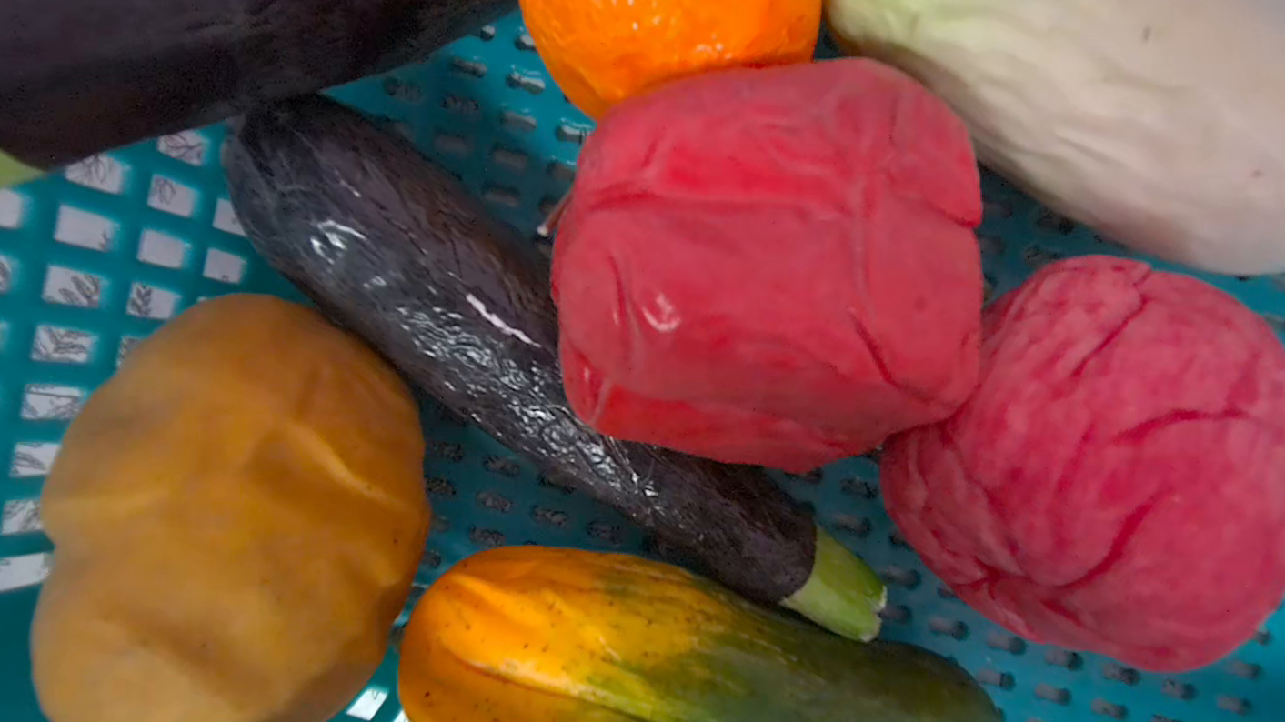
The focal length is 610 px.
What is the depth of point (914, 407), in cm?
10.0
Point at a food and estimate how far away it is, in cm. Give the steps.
Pixel: (767, 267)
Edges: (553, 292), (979, 249)
Apparent size = √((979 − 553)² + (292 − 249)²) = 428 px
Real size ≈ 6.8 cm
Depth = focal length × real size ÷ apparent size = 610 × 6.8 ÷ 428 = 9.7 cm
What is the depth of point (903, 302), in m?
0.092
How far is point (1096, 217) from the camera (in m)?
0.119
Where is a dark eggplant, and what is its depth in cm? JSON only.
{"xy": [487, 333], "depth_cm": 12.1}
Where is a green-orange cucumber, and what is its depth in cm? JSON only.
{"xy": [695, 692], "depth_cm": 11.8}
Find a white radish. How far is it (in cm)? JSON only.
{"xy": [1131, 69], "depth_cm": 10.2}
